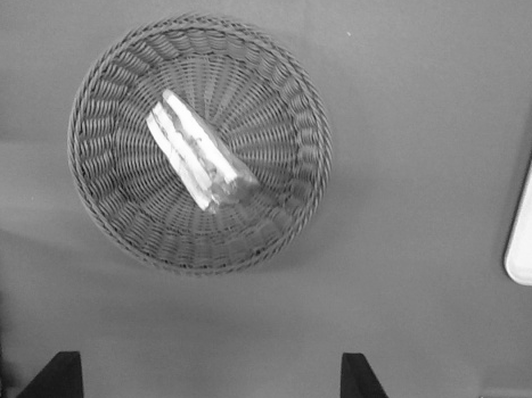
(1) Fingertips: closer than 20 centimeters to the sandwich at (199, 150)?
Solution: no
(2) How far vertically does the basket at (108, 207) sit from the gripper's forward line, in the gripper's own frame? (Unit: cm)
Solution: 0.5 up
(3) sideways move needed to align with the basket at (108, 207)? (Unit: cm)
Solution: 15.1 to the left
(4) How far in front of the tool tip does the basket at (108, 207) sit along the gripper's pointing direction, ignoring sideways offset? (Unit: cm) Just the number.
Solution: 36.6
